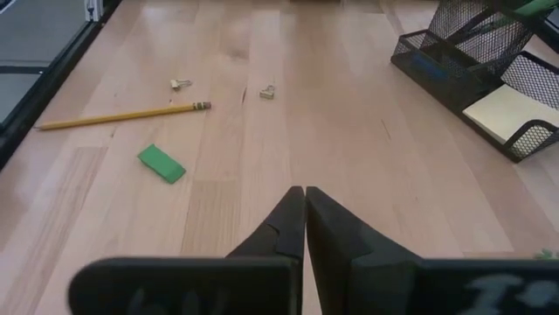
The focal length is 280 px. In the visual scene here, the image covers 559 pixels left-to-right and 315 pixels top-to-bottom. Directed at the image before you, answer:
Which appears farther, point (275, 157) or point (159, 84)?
point (159, 84)

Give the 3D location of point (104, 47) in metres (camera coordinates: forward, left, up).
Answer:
(0.409, 0.254, 0.156)

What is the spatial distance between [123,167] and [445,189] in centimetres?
31.6

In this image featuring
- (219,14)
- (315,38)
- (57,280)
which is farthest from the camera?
(219,14)

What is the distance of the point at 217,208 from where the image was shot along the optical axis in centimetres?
25.4

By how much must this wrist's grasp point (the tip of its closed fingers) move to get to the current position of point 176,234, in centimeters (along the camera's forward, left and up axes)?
(12.8, 9.6, -4.9)

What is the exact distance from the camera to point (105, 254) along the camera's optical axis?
22.6cm

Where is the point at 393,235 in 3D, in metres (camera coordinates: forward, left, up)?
(0.244, -0.099, -0.070)

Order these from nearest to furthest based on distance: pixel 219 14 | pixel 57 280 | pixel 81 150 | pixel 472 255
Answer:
pixel 57 280
pixel 472 255
pixel 81 150
pixel 219 14

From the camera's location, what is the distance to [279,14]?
486 mm

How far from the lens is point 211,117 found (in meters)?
0.33

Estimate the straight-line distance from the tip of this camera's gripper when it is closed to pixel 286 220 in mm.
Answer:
35

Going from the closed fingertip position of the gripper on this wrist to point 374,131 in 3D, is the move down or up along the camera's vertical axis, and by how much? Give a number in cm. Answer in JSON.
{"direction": "up", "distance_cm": 4.5}

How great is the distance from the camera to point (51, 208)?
0.25m

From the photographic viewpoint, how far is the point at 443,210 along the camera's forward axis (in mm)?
261

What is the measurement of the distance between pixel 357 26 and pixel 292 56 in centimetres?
14.6

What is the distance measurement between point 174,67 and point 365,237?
380 mm

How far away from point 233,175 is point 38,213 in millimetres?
172

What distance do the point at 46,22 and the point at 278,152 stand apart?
2487mm

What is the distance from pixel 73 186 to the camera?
0.26 metres

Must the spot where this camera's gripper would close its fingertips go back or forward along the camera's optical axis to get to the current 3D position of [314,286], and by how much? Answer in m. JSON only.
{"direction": "forward", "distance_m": 0.107}

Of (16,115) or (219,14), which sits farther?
(219,14)

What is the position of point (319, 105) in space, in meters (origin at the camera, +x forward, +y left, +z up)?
(0.345, -0.049, 0.060)

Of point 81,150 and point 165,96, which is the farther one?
point 165,96

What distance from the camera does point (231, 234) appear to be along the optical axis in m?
0.24

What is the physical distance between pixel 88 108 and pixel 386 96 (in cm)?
36.1

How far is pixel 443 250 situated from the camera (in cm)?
23.7
